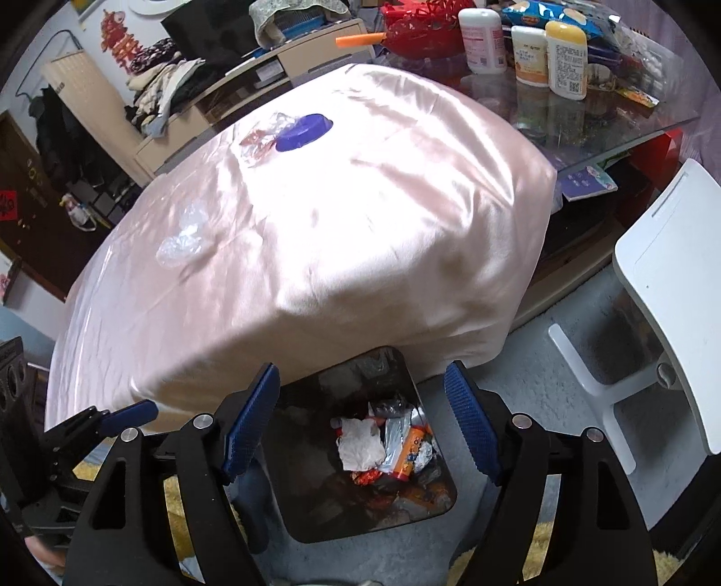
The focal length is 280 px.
checking depth order, the point at (343, 101) or the point at (230, 200) nearer the camera? the point at (230, 200)
What depth does the camera see the point at (299, 362) at? approximately 0.239 m
Between the point at (172, 211) and the point at (440, 208), how far is it? approximately 0.380 m
how far away is the point at (345, 115) from the camera in this shot approximately 0.283 m
Please report the distance between the lens and the point at (446, 441). approximately 0.428 m
The point at (172, 211) or the point at (440, 208), which one's closer? the point at (440, 208)
Please determine how far apart the point at (343, 101) and the point at (345, 115) are. approximately 0.057 m
